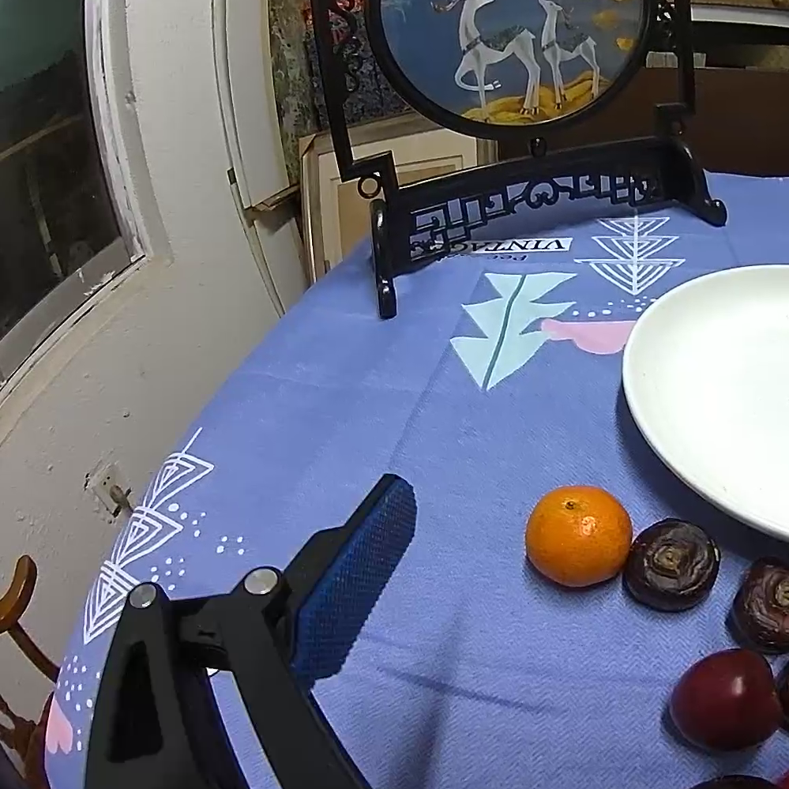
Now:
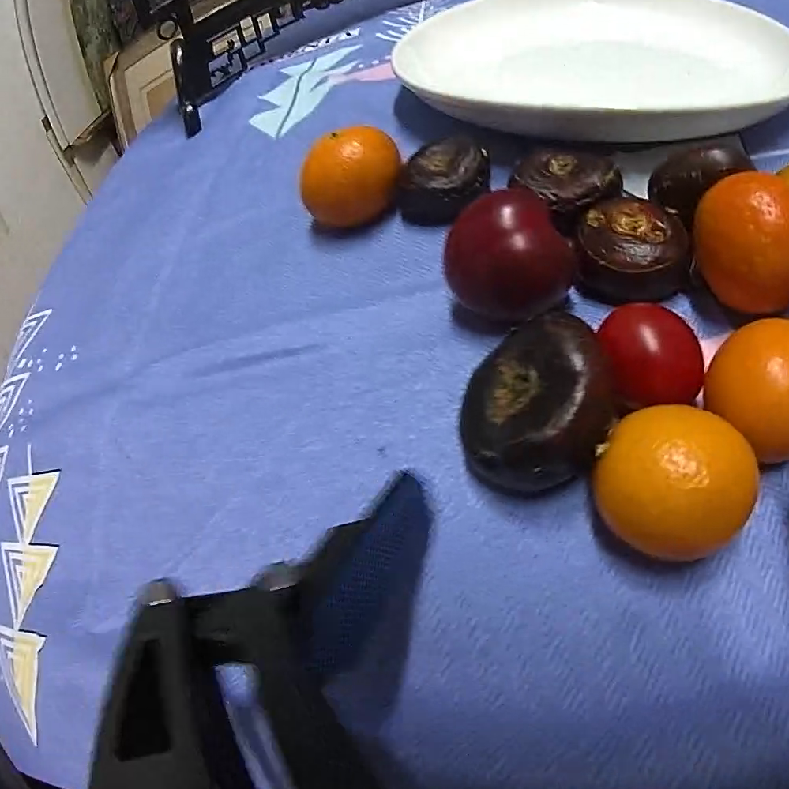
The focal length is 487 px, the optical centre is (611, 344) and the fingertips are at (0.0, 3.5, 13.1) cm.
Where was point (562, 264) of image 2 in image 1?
[770, 723]
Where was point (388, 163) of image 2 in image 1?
[626, 548]
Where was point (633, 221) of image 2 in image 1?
out of view
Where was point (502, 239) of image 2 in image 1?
[730, 705]
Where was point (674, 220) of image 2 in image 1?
out of view
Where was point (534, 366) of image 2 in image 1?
out of view
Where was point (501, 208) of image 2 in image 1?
[740, 681]
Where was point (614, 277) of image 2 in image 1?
out of view
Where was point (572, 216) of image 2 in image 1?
[785, 651]
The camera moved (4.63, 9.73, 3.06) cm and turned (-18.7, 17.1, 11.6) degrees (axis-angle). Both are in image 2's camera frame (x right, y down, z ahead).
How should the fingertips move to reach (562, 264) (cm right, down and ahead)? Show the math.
Same point in image 1: (770, 723)
Lens distortion: too large to triangulate
Depth ≈ 13.7 cm
Right of the camera = (x − centre x) × depth / focal length = (562 − 611) × 13.7 / 487 = -1.4 cm
Down from the camera = (y − centre y) × depth / focal length = (264 − 344) × 13.7 / 487 = -2.3 cm
Offset = (right, down, depth) − fingertips = (-1.4, -2.3, 13.7) − (0.0, 3.5, 13.1) = (-1.4, -5.8, 0.6) cm
Between the fingers? no
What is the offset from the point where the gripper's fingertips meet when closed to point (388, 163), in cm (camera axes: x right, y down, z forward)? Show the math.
Same point in image 1: (626, 548)
Lens distortion: too large to triangulate
Depth ≈ 17.4 cm
Right of the camera ≈ -9.1 cm
Down from the camera ≈ -7.4 cm
Offset = (right, down, depth) − fingertips = (-9.1, -7.4, 17.4) − (0.0, 3.5, 13.1) = (-9.1, -10.9, 4.3) cm
Between the fingers? no
